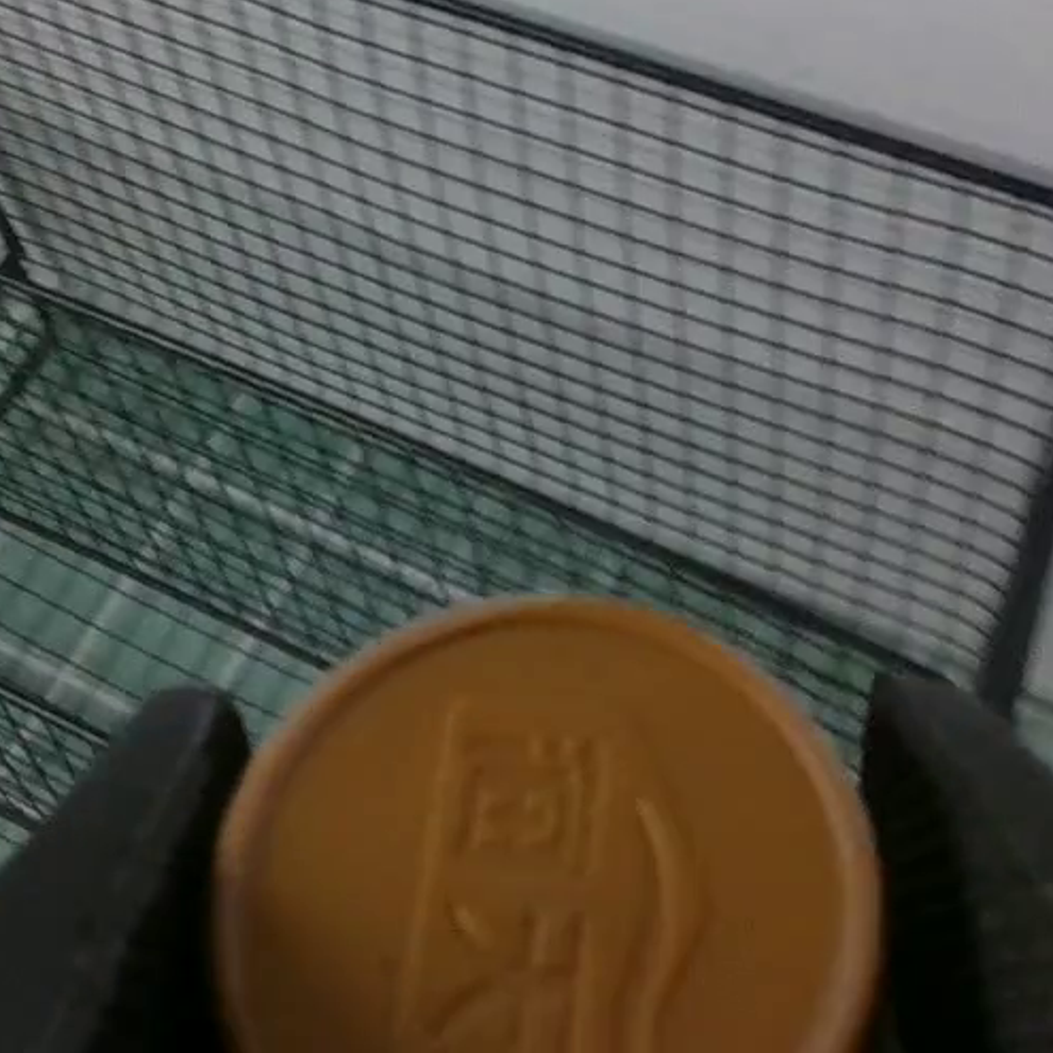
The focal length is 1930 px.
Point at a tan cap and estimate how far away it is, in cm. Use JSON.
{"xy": [547, 843], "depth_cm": 8.9}
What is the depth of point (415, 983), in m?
0.086
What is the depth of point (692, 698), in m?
0.093
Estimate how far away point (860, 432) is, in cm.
52.4
